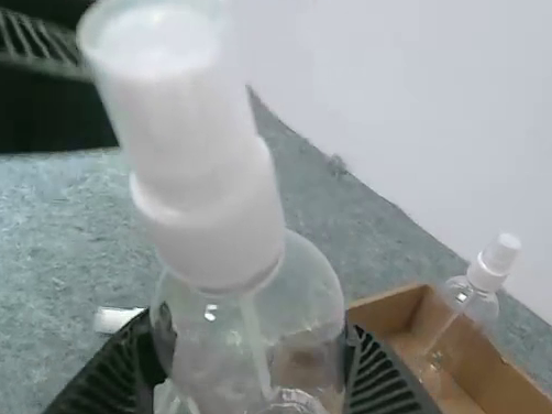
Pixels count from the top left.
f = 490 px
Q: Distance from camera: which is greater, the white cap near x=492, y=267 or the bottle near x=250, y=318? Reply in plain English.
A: Farther: the white cap
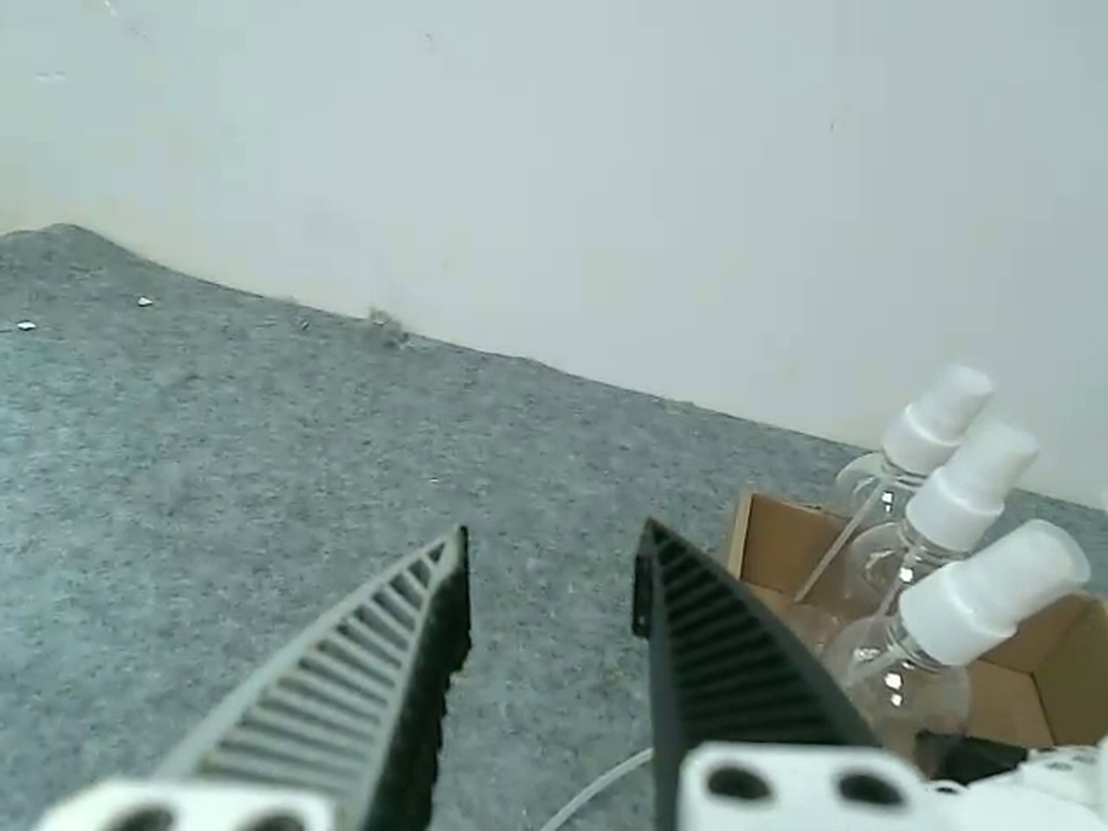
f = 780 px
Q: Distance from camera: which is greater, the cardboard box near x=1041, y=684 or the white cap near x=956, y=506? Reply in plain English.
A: Farther: the cardboard box
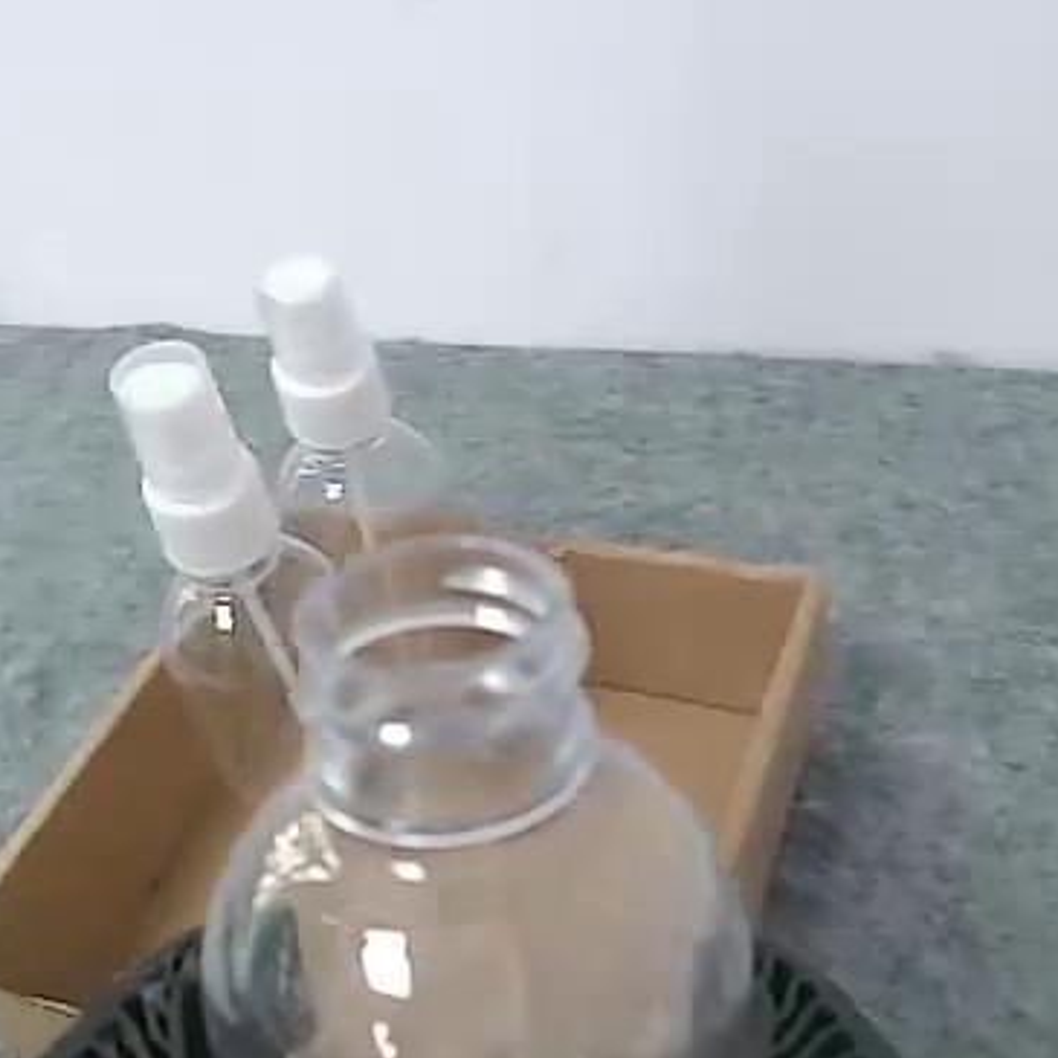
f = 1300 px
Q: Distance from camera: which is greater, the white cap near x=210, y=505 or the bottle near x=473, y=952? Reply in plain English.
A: Farther: the white cap
